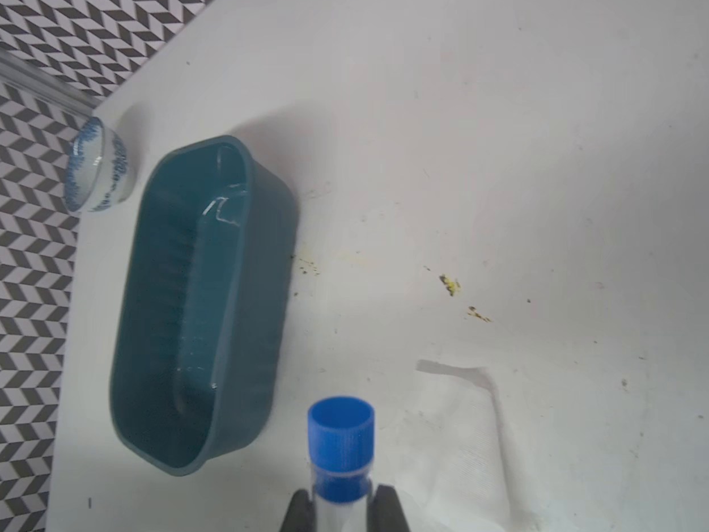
Seen from the camera, the surface at (651, 312) lies at a depth of 19.3 cm.
Looking through the camera, the surface at (260, 4) is about 41.7 cm away.
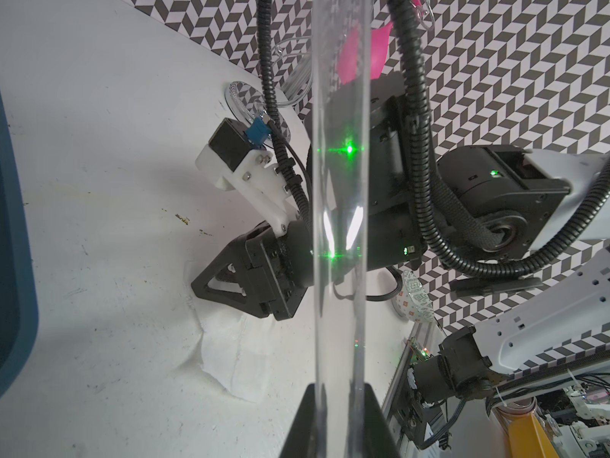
Seen from the camera, the surface at (194, 250) lies at a depth of 28.6 cm.
Looking through the camera, the surface at (280, 363) is about 28.0 cm away.
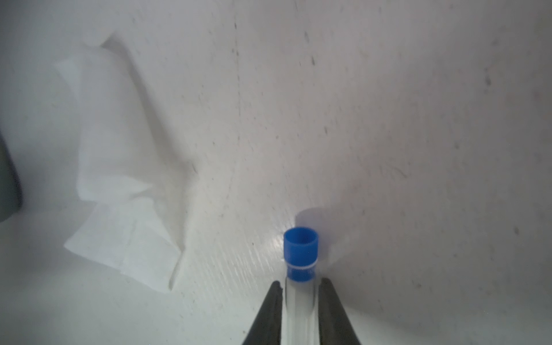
Seen from the camera, the surface at (392, 137) lies at a depth of 7.1 cm.
Looking through the camera, the surface at (240, 130) is about 8.9 cm away.
